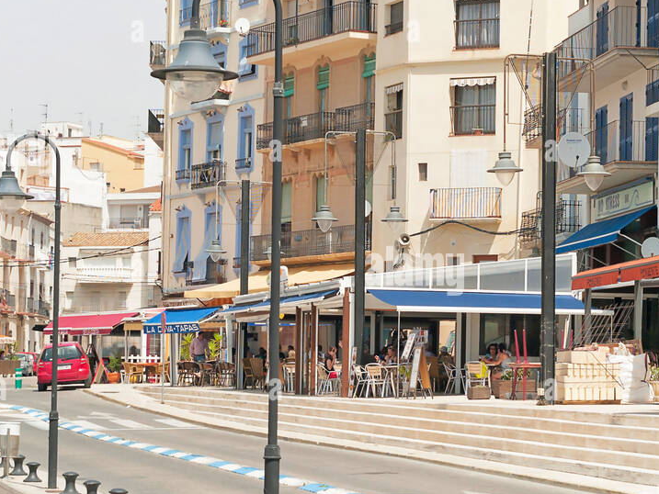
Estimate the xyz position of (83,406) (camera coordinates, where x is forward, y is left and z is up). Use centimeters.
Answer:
(4441, 721, -468)

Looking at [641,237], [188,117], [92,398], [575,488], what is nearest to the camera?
[575,488]

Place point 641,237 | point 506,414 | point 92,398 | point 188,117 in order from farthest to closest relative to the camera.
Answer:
point 188,117 → point 92,398 → point 641,237 → point 506,414

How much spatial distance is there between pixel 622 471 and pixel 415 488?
303 centimetres

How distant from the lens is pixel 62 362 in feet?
180

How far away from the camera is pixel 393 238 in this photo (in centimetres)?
5309

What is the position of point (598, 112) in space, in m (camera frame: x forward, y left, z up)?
(45.93, -8.24, 4.13)

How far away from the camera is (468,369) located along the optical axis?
36707mm

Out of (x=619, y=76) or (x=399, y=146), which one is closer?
(x=619, y=76)

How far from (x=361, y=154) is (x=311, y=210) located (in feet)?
69.9

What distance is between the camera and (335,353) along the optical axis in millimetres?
45091

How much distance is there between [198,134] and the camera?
68105 mm

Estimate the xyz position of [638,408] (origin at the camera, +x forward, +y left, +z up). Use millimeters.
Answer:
(27430, -5695, -2972)

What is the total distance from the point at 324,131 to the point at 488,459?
33.6 m

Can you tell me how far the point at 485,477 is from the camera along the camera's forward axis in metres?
23.4

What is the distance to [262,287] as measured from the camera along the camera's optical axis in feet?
190

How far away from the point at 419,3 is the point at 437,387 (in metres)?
17.5

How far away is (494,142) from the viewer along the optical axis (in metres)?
51.9

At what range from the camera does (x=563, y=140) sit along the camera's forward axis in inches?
1407

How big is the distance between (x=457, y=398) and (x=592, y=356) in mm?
6660

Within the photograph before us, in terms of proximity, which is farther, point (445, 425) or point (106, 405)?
point (106, 405)

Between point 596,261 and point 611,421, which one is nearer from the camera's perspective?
point 611,421

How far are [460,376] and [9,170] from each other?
59.3 feet
